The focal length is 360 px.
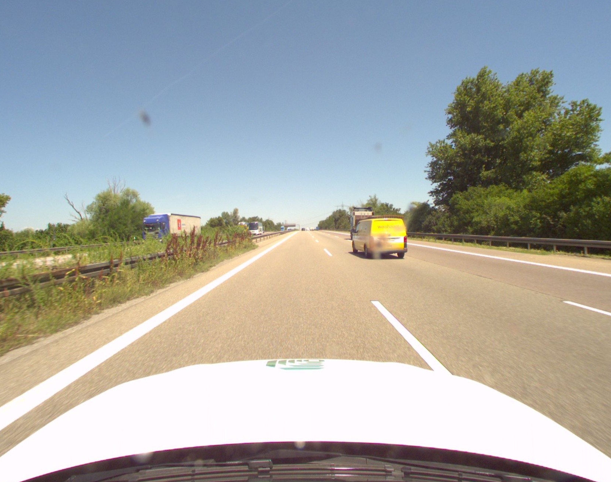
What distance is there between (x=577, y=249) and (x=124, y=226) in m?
51.1

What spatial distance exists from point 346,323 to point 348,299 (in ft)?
5.93

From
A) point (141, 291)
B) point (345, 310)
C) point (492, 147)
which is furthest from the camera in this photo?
point (492, 147)

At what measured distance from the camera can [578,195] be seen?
21015mm

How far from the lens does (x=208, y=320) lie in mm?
5911

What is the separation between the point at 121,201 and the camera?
51.0 meters

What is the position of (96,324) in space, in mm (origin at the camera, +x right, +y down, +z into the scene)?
(-3367, 1318, 5707)

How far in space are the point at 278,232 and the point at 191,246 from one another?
55253 mm

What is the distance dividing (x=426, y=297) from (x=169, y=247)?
370 inches

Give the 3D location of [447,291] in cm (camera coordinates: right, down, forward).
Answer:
(326, 114, 855)

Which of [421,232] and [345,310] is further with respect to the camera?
[421,232]

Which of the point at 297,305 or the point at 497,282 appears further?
the point at 497,282

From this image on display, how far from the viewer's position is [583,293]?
27.0 feet

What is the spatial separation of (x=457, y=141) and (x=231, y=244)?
33.1 metres

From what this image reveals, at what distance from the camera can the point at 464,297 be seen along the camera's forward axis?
7.83 m

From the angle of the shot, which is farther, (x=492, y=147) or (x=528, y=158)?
(x=492, y=147)

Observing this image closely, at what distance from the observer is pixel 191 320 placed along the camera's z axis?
232 inches

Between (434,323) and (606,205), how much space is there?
725 inches

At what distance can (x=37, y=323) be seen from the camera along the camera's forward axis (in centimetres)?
556

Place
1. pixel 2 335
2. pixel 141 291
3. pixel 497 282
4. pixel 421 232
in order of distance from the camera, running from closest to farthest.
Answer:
pixel 2 335, pixel 141 291, pixel 497 282, pixel 421 232

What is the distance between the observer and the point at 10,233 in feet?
109

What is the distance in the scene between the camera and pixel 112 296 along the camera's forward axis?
24.3 feet

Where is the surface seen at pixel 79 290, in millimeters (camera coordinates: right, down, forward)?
(-4403, 948, 6828)
